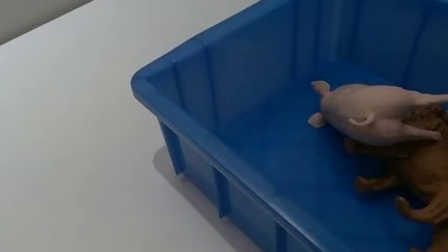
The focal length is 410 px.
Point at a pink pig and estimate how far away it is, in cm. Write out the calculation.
Position in the image: (380, 113)
Opposite edges: (379, 146), (385, 85)
Size in pixels = sqrt((385 - 379)**2 + (146 - 85)**2) = 61 px
Real size ~ 3.0 cm
Depth = focal length * real size / size in pixels = 410 * 3.0 / 61 = 20.2 cm
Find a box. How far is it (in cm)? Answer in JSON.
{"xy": [188, 87], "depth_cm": 24.6}
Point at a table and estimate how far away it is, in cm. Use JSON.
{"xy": [2, 201], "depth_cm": 28.2}
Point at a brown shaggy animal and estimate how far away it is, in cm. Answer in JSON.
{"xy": [437, 201], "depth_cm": 19.9}
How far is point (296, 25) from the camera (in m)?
0.271
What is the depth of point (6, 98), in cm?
36.0
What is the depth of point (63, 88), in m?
0.356
